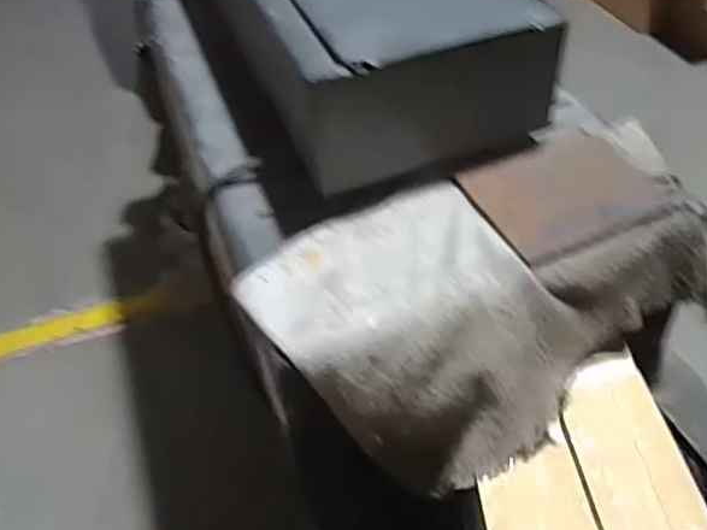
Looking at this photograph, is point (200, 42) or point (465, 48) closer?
point (465, 48)

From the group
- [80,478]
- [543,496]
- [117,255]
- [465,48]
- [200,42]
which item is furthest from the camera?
[117,255]

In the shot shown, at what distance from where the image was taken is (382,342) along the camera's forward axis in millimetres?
692

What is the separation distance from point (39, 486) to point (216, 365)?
597 mm

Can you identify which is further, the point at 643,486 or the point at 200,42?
the point at 200,42

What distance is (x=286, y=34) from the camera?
0.742 metres

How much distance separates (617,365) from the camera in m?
0.776

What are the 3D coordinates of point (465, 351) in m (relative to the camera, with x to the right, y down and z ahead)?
(0.119, 0.087, 0.710)

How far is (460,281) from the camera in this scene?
723mm

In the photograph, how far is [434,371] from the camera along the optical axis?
708 millimetres

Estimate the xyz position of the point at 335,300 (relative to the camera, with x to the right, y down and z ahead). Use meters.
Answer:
(-0.016, 0.034, 0.712)

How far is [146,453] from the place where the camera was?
2185mm

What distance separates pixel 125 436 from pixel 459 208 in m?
1.510

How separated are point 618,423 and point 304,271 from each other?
0.376 meters

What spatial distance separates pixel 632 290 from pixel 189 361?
1.696 m

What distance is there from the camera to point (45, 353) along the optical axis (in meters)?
1.856

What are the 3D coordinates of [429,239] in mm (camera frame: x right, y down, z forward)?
(88, -32, 765)

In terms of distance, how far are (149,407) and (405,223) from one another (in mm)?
1624

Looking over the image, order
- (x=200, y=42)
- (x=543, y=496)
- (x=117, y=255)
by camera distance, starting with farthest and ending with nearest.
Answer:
(x=117, y=255) > (x=200, y=42) > (x=543, y=496)

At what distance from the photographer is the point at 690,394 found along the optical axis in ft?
3.081

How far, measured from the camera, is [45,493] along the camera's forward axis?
1822 millimetres

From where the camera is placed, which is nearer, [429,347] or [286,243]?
[429,347]

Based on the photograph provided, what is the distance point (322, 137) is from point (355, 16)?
0.527 ft
